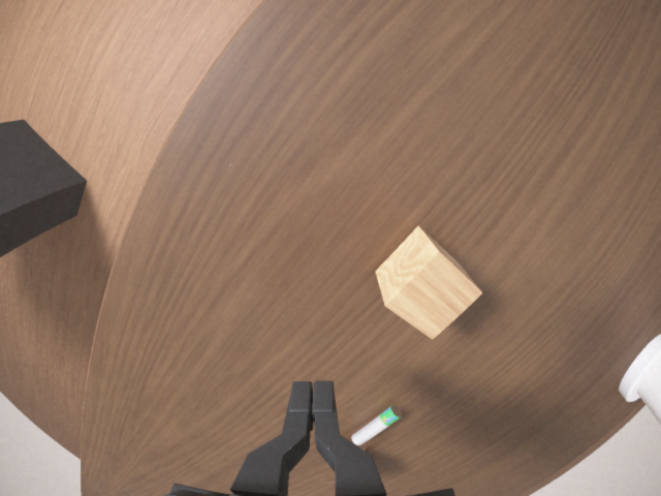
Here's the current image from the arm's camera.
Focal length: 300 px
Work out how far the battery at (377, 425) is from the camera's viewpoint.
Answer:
179 millimeters
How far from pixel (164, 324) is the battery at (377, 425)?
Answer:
153 millimeters
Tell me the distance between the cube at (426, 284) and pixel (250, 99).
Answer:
104 millimeters
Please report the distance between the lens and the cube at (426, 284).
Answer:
111 millimeters
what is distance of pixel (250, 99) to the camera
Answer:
112 millimeters
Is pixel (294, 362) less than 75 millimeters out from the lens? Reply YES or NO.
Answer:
NO
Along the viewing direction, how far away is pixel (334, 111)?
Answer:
115 millimeters
